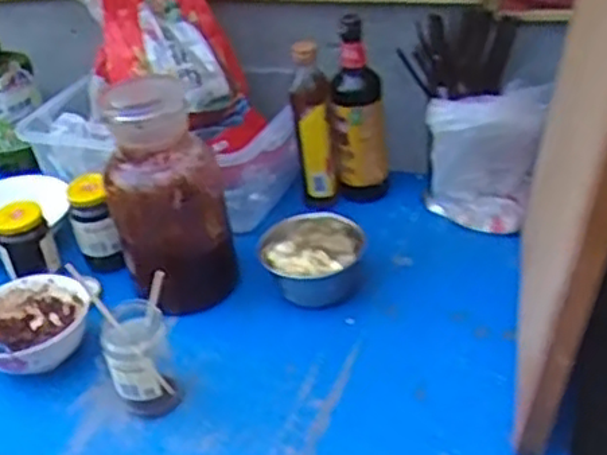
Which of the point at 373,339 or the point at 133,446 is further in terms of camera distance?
the point at 373,339

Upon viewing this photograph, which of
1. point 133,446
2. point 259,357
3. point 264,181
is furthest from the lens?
point 264,181

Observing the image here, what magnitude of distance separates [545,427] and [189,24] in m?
0.727

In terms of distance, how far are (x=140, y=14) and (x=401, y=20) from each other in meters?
0.361

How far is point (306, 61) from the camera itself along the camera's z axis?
1.039m

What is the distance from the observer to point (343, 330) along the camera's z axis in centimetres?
92.2

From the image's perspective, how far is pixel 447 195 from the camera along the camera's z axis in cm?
106.5

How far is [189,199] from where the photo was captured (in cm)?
94.4

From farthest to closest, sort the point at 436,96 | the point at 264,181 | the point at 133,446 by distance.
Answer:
the point at 264,181 > the point at 436,96 > the point at 133,446

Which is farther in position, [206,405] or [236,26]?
[236,26]

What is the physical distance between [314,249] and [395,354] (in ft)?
0.673

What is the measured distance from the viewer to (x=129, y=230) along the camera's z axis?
0.942 m

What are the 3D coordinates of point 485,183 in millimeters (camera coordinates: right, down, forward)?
(235, -57, 1034)

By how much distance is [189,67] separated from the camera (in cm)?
110.1

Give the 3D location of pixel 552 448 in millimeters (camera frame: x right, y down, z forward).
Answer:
(229, 204, 738)

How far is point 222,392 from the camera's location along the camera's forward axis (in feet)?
2.860

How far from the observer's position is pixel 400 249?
1040mm

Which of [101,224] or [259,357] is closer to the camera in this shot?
[259,357]

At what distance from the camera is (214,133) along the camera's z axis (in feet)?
3.687

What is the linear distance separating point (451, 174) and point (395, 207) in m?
0.095

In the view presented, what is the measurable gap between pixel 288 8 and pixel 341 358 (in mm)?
526

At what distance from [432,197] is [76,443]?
56.3cm

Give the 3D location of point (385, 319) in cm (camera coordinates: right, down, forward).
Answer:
(9.6, 10.8, 92.9)
